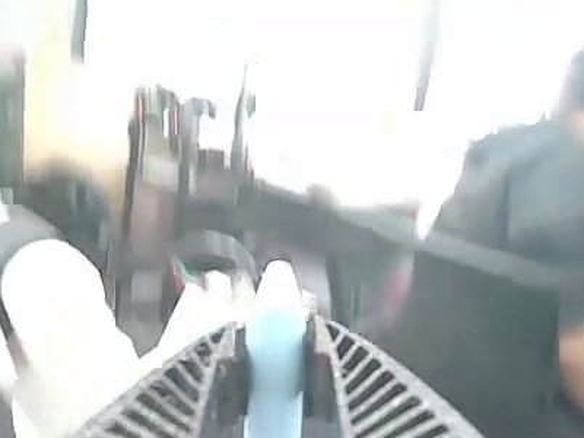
Subtracting the depth of the spot at pixel (x=448, y=111) from that of the spot at pixel (x=124, y=41) gives 1.6 feet.
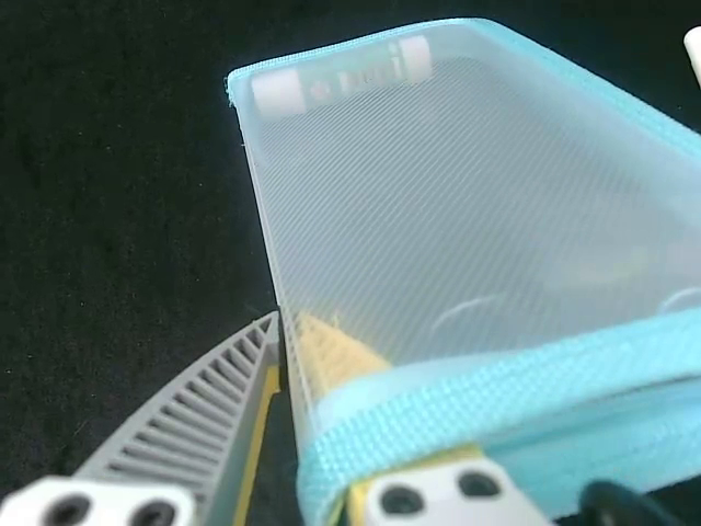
Subtracting the depth of the spot at pixel (x=357, y=450) from that of the white tube at (x=340, y=80) gives 0.6 feet.
